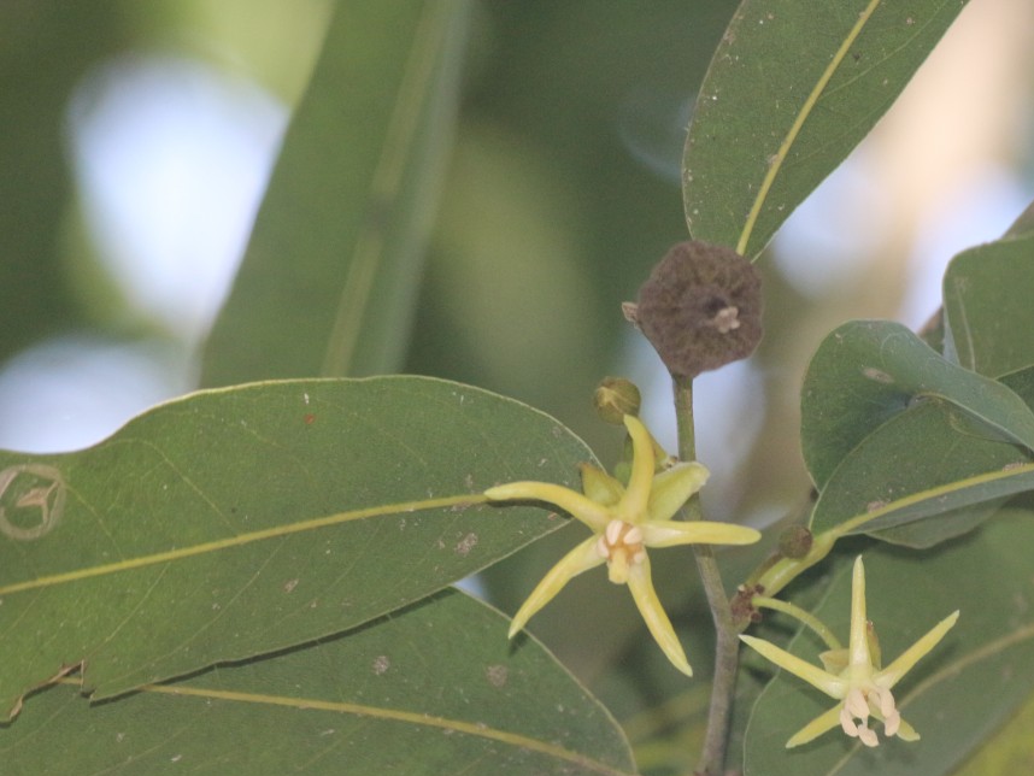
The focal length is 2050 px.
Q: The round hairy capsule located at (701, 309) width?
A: About 1.2 cm, judging by the image.
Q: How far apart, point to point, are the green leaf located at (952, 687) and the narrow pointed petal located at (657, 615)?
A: Around 5.9 cm, point to point.
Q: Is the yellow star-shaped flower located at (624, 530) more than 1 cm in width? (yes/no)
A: Yes.
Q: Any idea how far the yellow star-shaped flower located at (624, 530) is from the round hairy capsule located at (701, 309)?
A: Close to 2.1 cm.
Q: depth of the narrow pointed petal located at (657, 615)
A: It's roughly 18.1 cm from the lens.
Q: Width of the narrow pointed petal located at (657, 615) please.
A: I'd say 0.2 cm.
